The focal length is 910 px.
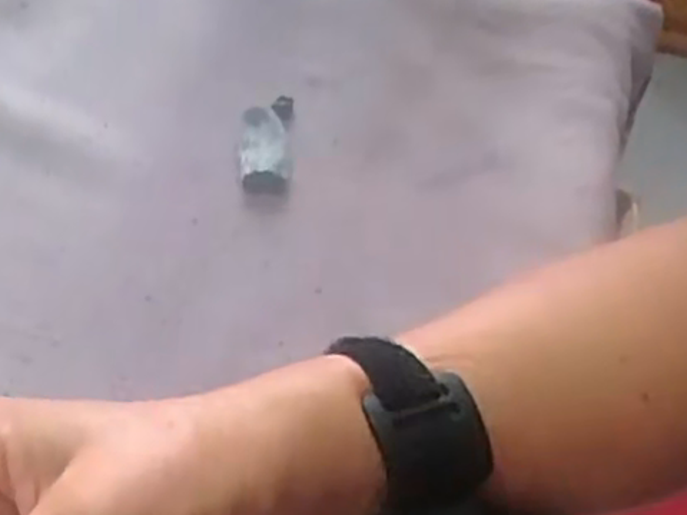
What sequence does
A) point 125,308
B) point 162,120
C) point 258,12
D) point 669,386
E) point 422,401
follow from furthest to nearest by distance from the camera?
point 258,12 → point 162,120 → point 125,308 → point 669,386 → point 422,401

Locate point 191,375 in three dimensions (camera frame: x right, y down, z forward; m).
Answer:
(-0.066, 0.051, 0.394)

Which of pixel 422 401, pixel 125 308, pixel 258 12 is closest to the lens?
pixel 422 401

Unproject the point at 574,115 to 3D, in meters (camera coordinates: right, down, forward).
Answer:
(0.118, -0.078, 0.522)

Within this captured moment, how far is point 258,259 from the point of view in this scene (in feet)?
1.420

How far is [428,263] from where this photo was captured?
17.76 inches

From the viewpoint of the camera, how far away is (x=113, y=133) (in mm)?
479

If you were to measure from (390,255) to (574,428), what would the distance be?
139 millimetres

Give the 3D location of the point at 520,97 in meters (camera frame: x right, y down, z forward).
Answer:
(0.092, -0.088, 0.527)

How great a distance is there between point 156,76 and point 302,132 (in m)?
0.091

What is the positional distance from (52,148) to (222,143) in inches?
3.58

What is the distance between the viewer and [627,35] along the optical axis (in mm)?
579

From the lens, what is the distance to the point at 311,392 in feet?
0.969

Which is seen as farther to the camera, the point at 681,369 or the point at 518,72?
the point at 518,72

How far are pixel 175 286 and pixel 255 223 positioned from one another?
5.5 centimetres

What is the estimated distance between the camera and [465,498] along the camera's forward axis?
323mm

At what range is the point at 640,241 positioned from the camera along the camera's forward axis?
0.373m

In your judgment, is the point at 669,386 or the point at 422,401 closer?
the point at 422,401

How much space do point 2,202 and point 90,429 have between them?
216 millimetres

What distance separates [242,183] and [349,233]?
58mm

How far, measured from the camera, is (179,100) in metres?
0.494

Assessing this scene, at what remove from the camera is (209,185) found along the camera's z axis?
1.509ft

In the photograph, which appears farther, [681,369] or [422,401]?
[681,369]
